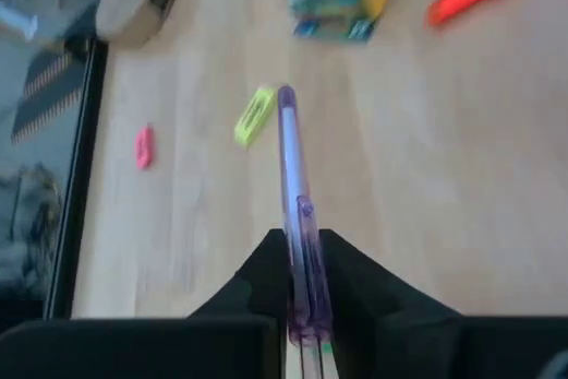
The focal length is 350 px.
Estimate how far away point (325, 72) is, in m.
0.27
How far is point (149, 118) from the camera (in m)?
0.40
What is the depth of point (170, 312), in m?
0.29
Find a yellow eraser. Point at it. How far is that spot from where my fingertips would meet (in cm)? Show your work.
Where the fingertips would meet: at (304, 247), depth ≈ 11.0 cm
Yellow eraser: at (261, 106), depth ≈ 29.1 cm
Ahead = object depth - fingertip depth = 29.1 - 11.0 = 18.1 cm
Right of the fingertips ≈ -1.9 cm
Down from the fingertips ≈ -8.4 cm
Distance = sqrt(ahead^2 + right^2 + down^2) = sqrt(18.1^2 + (-1.9)^2 + (-8.4)^2) = 20.0 cm
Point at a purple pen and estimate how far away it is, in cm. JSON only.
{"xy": [309, 307], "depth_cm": 8.6}
